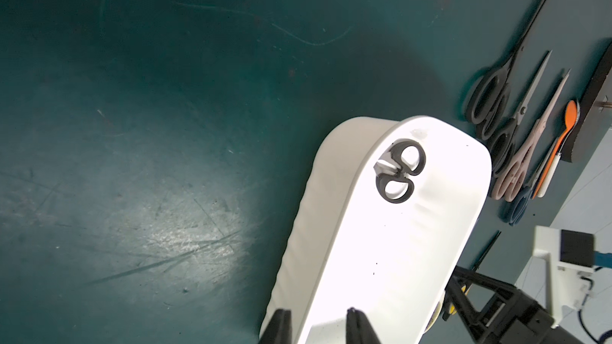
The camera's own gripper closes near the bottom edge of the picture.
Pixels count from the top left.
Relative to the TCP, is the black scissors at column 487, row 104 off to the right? yes
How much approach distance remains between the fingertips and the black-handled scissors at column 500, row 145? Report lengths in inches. 10.2 inches
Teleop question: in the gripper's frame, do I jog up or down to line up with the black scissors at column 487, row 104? up
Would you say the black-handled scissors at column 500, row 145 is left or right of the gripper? right
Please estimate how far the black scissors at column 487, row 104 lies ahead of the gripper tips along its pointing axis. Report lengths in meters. 0.224 meters
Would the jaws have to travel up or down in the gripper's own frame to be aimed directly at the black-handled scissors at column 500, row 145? down
